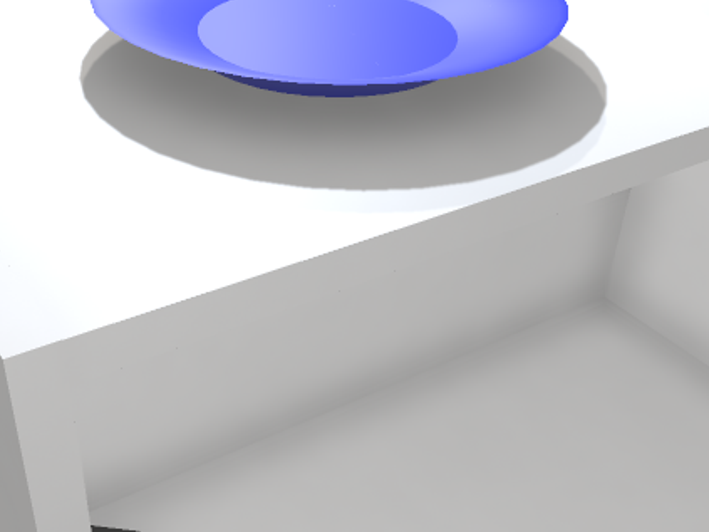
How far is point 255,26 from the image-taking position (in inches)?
14.19

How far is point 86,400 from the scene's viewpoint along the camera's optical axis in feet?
1.653

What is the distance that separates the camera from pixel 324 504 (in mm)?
559

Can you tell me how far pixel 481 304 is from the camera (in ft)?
2.182

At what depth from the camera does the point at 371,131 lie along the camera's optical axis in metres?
0.302

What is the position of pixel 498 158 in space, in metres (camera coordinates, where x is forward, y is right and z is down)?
(0.291, 0.042, -0.031)

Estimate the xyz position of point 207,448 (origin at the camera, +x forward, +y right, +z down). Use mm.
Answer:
(575, -87, 107)

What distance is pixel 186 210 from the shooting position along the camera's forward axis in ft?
0.846

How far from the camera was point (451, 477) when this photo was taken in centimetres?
58.3

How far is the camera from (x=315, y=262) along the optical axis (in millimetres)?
244

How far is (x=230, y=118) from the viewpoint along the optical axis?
0.305 m

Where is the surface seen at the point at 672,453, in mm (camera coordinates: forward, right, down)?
(611, 195, 115)
